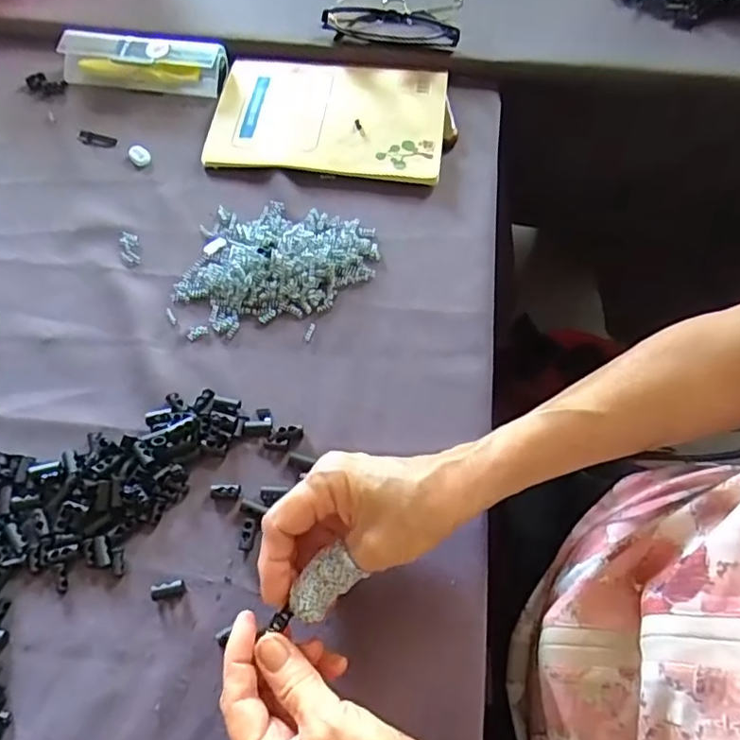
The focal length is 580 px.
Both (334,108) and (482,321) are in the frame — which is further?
(334,108)

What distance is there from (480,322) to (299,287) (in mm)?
139

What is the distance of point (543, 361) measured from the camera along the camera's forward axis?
0.962 metres

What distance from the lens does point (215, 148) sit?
0.514 meters

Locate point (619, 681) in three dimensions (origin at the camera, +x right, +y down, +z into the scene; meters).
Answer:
(0.137, 0.171, 0.334)

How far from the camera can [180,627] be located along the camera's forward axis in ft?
1.140

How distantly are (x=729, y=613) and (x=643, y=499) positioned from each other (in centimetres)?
14.8

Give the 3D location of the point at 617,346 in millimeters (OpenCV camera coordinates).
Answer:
(431, -44, 1019)

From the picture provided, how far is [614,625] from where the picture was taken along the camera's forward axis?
345 millimetres

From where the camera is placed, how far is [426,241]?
1.538ft

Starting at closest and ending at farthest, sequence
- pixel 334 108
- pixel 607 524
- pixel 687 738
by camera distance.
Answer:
pixel 687 738, pixel 607 524, pixel 334 108

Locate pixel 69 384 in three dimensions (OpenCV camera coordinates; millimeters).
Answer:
(-215, 9, 416)

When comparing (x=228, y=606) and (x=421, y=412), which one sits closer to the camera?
(x=228, y=606)

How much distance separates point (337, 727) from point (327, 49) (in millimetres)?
553

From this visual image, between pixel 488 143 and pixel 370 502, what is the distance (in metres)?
0.365

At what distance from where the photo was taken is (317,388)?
0.413 m

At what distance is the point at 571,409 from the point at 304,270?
22.0 cm

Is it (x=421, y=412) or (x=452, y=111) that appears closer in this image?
(x=421, y=412)

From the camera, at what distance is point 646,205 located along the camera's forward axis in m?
0.668

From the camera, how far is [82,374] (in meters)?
0.419

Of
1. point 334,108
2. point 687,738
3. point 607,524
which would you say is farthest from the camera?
point 334,108

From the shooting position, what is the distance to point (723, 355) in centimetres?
34.4

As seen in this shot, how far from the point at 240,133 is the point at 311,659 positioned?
0.426 m
